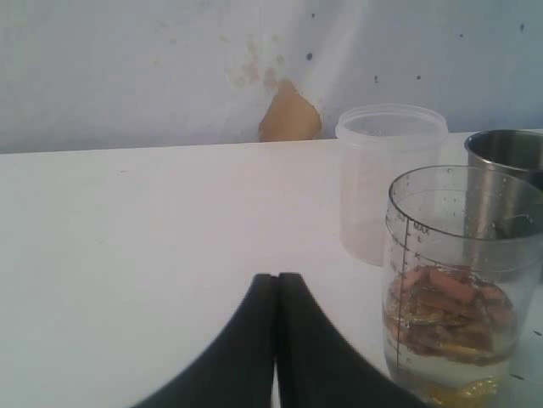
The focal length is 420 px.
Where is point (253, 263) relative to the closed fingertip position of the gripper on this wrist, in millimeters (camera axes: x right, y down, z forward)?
(-17, 41, 270)

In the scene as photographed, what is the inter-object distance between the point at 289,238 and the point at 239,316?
1.096 ft

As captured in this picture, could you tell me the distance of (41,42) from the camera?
1.984 ft

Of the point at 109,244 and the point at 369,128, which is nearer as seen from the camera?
the point at 369,128

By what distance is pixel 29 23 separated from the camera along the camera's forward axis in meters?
0.593

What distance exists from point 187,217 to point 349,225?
0.594 feet

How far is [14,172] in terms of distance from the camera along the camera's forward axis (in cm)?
58.1

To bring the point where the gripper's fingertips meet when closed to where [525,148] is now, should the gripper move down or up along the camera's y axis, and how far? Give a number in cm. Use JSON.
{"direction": "up", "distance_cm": 6.3}

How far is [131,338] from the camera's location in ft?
1.036

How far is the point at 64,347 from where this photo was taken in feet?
1.018

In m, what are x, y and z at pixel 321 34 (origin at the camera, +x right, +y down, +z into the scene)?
(0.077, -0.224, 0.624)

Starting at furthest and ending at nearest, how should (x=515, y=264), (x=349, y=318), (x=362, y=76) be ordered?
(x=362, y=76), (x=349, y=318), (x=515, y=264)

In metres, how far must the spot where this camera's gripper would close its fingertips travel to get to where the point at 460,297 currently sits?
0.139

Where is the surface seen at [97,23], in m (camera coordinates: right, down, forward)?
(-0.244, -0.228, 0.596)

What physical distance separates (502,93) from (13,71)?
2.439 ft

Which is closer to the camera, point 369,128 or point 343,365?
point 343,365

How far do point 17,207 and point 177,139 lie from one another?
0.849ft

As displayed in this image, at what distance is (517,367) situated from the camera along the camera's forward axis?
0.281m

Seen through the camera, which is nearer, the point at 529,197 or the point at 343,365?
the point at 343,365

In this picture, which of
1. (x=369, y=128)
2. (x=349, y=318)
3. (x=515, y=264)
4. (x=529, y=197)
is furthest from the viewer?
(x=369, y=128)

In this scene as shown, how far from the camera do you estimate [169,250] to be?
411 millimetres

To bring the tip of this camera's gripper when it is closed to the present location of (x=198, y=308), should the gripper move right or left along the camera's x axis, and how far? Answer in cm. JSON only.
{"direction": "left", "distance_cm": 6.0}

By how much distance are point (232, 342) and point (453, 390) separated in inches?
8.50

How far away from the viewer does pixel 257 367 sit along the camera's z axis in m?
0.071

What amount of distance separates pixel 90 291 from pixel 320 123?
437mm

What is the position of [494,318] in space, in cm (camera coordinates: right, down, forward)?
(11.5, 6.8, 21.7)

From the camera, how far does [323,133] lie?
68.3 centimetres
